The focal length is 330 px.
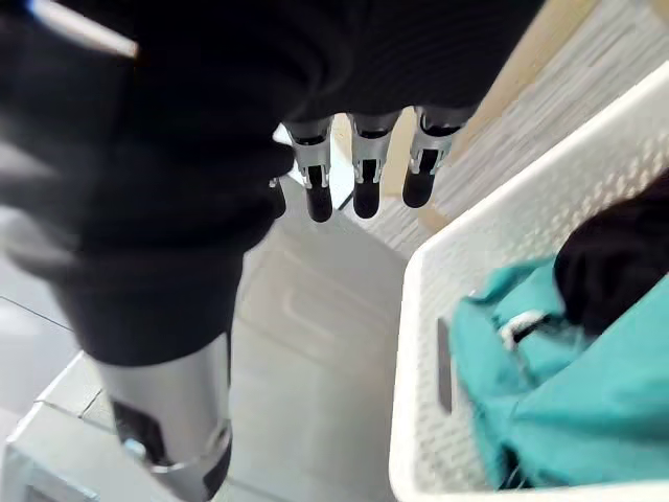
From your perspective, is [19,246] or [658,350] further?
[658,350]

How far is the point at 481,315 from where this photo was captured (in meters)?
0.334

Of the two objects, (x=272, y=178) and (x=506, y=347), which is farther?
(x=506, y=347)

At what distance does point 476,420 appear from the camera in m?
0.288

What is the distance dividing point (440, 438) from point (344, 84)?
11.42 inches

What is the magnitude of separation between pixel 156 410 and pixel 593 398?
0.734 ft

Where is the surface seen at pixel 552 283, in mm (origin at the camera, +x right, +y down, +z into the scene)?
(205, 15, 290)

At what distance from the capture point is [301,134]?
4.92 inches

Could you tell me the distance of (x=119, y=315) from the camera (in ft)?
0.198

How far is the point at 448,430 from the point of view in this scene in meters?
0.283

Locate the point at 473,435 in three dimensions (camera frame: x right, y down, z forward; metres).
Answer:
(0.133, 0.145, 0.285)

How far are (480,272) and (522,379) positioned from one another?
14.7 cm

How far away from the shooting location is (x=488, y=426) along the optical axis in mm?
271

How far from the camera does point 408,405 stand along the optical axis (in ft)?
0.957

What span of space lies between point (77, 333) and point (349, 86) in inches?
2.94

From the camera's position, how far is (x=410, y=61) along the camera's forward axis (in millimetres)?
69

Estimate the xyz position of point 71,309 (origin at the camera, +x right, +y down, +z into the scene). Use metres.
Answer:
(-0.044, 0.008, 0.059)

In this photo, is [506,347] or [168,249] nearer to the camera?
[168,249]

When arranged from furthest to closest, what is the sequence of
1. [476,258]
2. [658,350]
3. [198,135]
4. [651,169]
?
[476,258] > [651,169] > [658,350] > [198,135]

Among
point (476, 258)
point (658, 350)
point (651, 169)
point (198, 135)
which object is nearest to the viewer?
point (198, 135)

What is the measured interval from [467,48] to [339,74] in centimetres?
2.8

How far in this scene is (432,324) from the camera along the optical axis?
1.149 feet

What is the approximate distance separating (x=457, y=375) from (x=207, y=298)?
0.310 m
